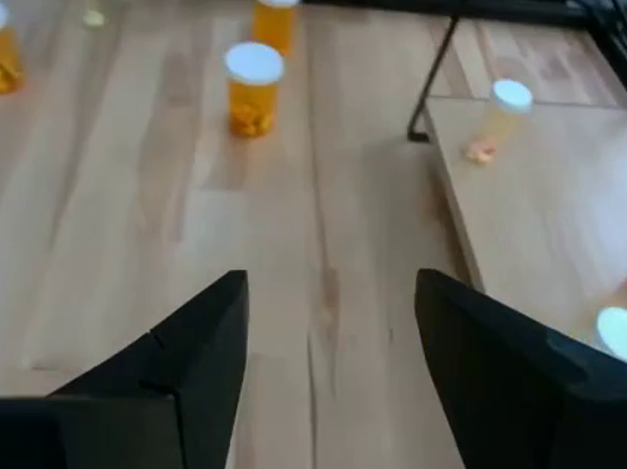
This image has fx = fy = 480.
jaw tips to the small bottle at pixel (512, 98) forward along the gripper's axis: 222 mm
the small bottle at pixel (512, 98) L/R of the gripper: right
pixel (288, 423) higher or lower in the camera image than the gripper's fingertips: lower
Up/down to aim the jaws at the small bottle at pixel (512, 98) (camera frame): up
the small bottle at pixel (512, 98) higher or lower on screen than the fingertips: higher
